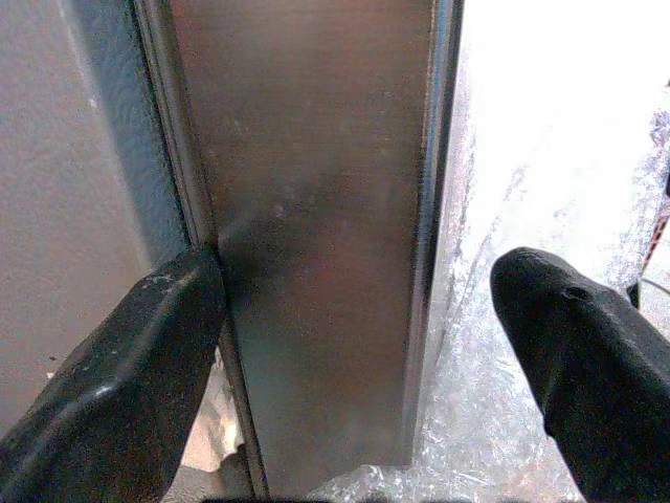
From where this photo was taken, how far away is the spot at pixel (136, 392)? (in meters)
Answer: It's roughly 0.061 meters from the lens.
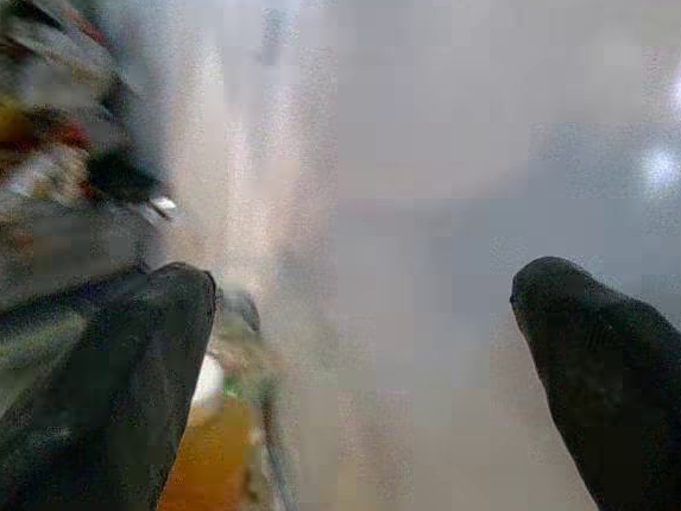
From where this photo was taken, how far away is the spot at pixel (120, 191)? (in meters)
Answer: It's roughly 0.456 meters from the lens.
